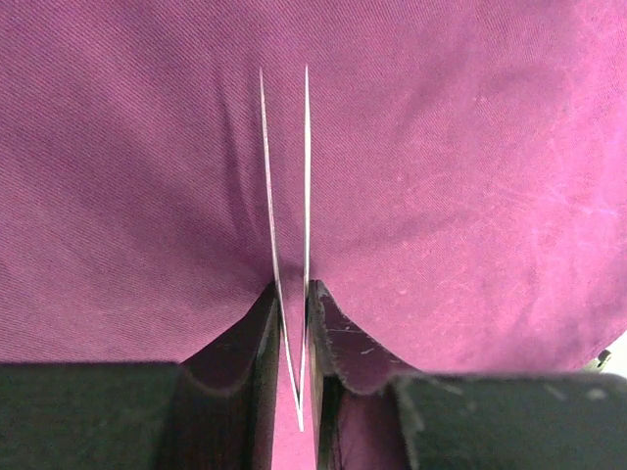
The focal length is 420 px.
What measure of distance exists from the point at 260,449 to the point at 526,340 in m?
0.238

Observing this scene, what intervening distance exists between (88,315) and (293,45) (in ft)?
0.311

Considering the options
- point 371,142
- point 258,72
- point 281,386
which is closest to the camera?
point 258,72

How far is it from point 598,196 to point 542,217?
4.2cm

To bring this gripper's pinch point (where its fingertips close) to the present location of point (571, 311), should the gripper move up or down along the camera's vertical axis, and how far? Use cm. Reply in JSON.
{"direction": "down", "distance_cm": 3.0}

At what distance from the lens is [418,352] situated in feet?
0.704

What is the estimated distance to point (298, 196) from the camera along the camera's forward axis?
13.4cm

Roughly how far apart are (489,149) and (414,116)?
1.72 inches

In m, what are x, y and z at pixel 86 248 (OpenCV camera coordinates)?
(-0.060, 0.003, 0.109)

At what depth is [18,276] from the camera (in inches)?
4.11

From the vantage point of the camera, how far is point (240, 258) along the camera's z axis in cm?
13.5

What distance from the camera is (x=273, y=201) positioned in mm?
131

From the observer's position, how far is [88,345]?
12.3cm

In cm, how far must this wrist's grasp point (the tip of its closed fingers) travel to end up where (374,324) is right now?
5.3

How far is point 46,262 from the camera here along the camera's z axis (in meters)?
0.106

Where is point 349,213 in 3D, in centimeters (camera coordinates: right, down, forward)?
(1.2, -0.7, 14.9)

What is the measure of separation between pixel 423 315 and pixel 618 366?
288mm

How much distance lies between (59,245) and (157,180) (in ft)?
0.098

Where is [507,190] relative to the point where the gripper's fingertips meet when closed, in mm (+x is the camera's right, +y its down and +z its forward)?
(91, -39, 37)

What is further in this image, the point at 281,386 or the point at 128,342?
the point at 281,386

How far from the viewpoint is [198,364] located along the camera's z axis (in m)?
0.076

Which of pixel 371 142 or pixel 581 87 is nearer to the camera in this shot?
pixel 371 142

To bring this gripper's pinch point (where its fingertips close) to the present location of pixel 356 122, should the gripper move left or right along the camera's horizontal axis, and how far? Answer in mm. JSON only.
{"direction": "right", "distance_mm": 20}

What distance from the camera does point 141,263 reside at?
0.119 meters

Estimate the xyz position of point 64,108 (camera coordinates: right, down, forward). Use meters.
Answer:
(-0.056, -0.029, 0.092)

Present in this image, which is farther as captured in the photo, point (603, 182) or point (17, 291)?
point (603, 182)

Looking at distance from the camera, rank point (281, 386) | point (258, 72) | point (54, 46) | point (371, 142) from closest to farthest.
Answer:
point (54, 46)
point (258, 72)
point (371, 142)
point (281, 386)
